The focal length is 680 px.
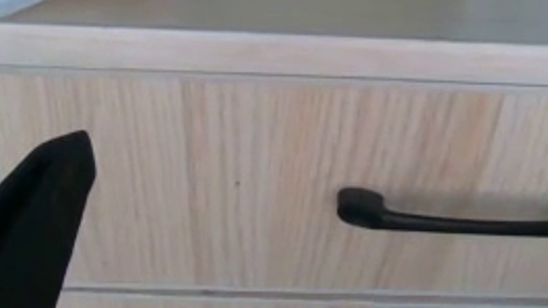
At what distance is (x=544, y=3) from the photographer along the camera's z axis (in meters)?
0.304

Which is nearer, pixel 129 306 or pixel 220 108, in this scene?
pixel 220 108

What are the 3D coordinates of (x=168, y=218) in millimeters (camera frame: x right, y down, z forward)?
(-49, 31, 321)

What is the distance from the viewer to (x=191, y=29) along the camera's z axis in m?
0.268

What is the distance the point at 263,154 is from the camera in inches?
11.72

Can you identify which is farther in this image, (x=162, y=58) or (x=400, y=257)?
(x=400, y=257)

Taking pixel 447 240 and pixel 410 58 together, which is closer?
pixel 410 58

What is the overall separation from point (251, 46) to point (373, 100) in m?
0.056

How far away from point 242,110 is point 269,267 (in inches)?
3.76

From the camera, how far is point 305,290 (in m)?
0.351

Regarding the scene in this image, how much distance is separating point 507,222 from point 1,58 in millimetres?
229

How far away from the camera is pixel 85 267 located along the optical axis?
34.1 cm

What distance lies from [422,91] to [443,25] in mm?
29

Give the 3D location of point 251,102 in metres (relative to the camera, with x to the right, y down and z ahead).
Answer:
(-0.009, -0.021, 0.282)

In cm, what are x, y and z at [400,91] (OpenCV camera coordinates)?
(5.3, -2.5, 27.9)

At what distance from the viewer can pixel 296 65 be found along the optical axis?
0.272 metres

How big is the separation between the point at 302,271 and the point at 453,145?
10.3cm

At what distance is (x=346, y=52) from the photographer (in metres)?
0.270

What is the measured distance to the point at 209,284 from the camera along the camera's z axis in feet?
1.143

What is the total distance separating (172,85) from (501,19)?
142 mm

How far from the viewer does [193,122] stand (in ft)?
0.945
